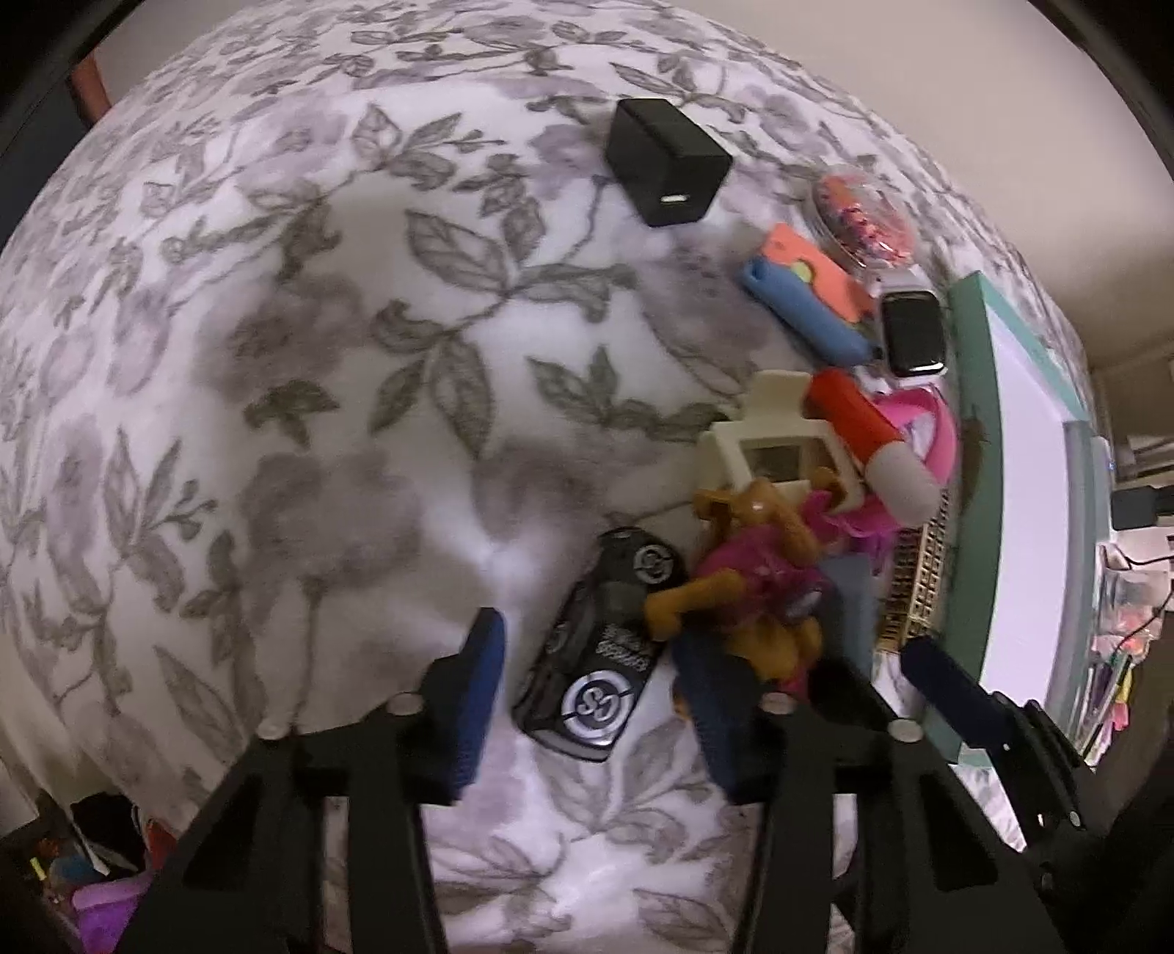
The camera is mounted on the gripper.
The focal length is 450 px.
Robot gripper fingers open to 0.52 inches: is the black toy car at pixel (588, 677) too wide to fit between them? Answer: Yep
To reach the black charger at pixel (670, 166), which vertical direction in the picture must the black toy car at pixel (588, 677) travel? Answer: Up
Say whether the brown toy at pixel (756, 574) appears up or down from the black charger at pixel (670, 166) in the image. Answer: Down
